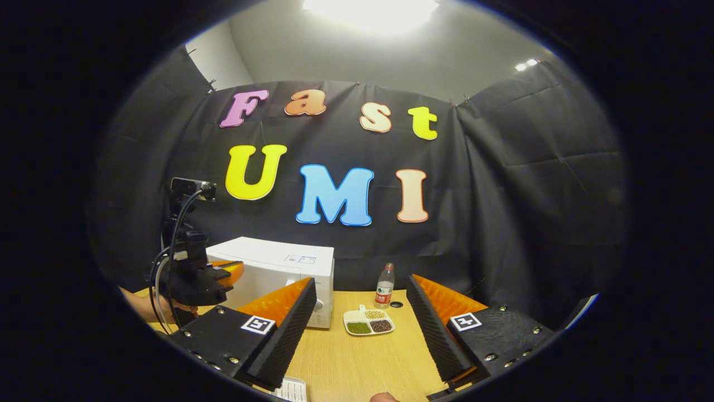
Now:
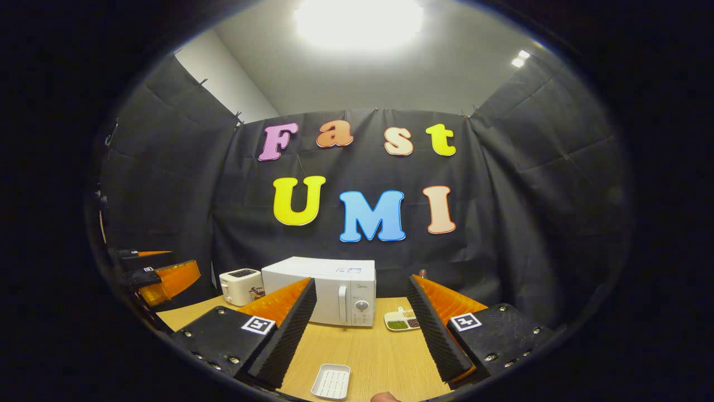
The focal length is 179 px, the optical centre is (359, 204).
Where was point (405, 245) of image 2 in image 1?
[370, 232]
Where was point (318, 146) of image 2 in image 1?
[285, 113]
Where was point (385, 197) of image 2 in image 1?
[352, 175]
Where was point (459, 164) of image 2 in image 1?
[439, 151]
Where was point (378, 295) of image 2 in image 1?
[335, 288]
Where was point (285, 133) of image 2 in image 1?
[254, 99]
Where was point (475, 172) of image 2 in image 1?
[455, 161]
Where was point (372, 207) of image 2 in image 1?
[337, 186]
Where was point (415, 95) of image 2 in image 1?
[402, 80]
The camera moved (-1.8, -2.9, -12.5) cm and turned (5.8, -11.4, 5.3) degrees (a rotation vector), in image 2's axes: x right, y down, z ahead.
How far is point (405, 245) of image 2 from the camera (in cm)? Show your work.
Same point in image 1: (370, 232)
Lens distortion: too large to triangulate
Depth ~ 88.6 cm
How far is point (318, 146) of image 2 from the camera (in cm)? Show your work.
Same point in image 1: (285, 113)
Lens distortion: too large to triangulate
Depth ~ 104.4 cm
